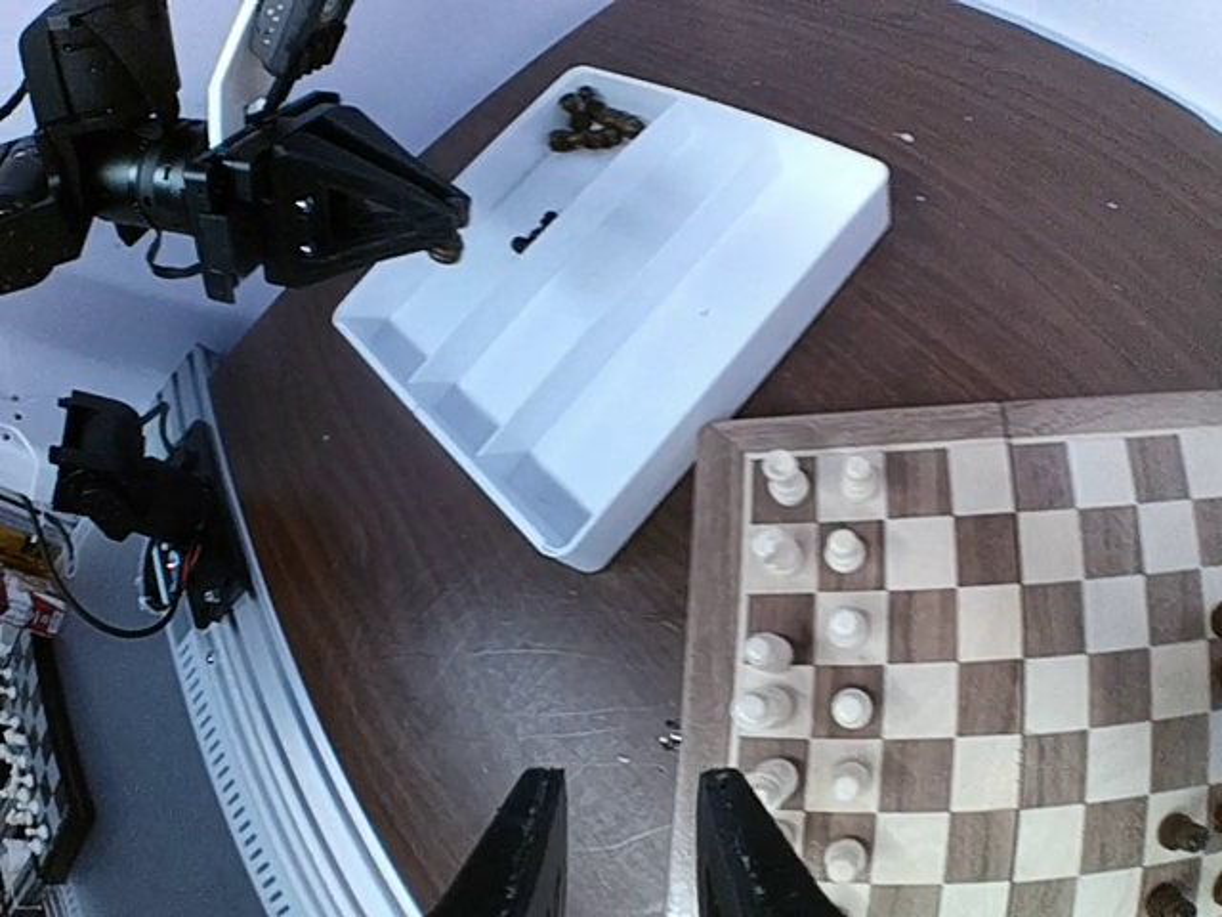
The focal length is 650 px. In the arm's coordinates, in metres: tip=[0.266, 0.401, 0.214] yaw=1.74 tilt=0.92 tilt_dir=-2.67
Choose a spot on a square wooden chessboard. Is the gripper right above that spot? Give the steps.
Square wooden chessboard: at (1037, 583)
Where the gripper would land: (786, 759)
Gap right in the picture: about 0.112 m
Gap up in the picture: about 0.056 m
Picture right, in the arm's axes = (cos(yaw), sin(yaw)) = (cos(1.74), sin(1.74)) = (-0.168, 0.986)
Picture up, in the arm's axes = (-sin(yaw), cos(yaw)) = (-0.986, -0.168)
Move = gap right * picture right + gap up * picture up = 0.112 * (-0.168, 0.986) + 0.056 * (-0.986, -0.168) = (-0.074, 0.101) m
Goal = tip + move = (0.266, 0.401) + (-0.074, 0.101) = (0.192, 0.502) m
Length of the move = sqrt((-0.074)^2 + 0.101^2) = 0.125 m
Lined up (within 0.02 m)? 0.125 >= 0.02, so no
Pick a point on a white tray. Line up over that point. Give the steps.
White tray: at (569, 363)
Where the gripper would land: (786, 759)
Gap right in the picture: about -0.095 m
Gap up in the picture: about 0.205 m
Picture right, in the arm's axes = (cos(yaw), sin(yaw)) = (cos(1.74), sin(1.74)) = (-0.168, 0.986)
Picture up, in the arm's axes = (-sin(yaw), cos(yaw)) = (-0.986, -0.168)
Move = gap right * picture right + gap up * picture up = -0.095 * (-0.168, 0.986) + 0.205 * (-0.986, -0.168) = (-0.186, -0.128) m
Goal = tip + move = (0.266, 0.401) + (-0.186, -0.128) = (0.080, 0.273) m
Length of the move = sqrt((-0.186)^2 + (-0.128)^2) = 0.226 m
Lined up before moving (within 0.02 m)? 0.226 >= 0.02, so no
